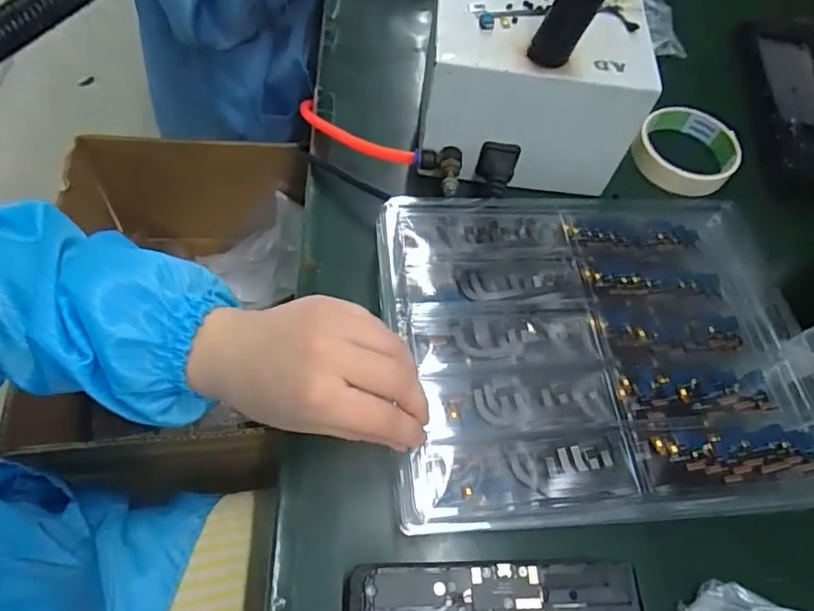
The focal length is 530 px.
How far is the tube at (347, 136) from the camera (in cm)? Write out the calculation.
Endpoints: (299, 106), (415, 164)
Actual size ≈ 10.9 cm
Size in the image = √((415 − 299)² + (164 − 106)²) = 130 px
Depth = focal length × actual size ÷ size in the image = 530 × 10.9 ÷ 130 = 44.4 cm
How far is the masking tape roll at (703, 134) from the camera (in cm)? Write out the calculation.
Endpoints: (630, 152), (742, 152)
Actual size ≈ 10.1 cm
Size in the image = 742 − 630 = 112 px
Depth = focal length × actual size ÷ size in the image = 530 × 10.1 ÷ 112 = 47.8 cm
